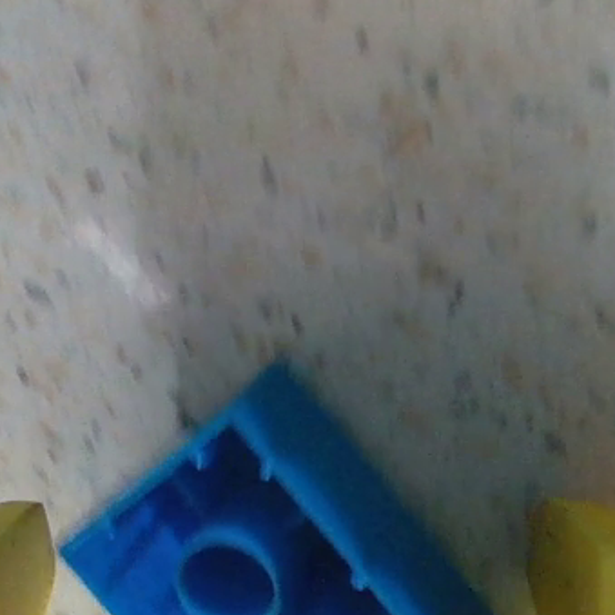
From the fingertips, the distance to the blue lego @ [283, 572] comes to 0.9 cm.
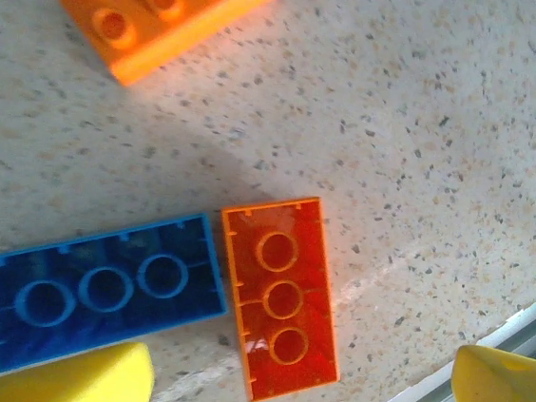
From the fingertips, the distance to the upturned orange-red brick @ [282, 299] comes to 3.5 cm.
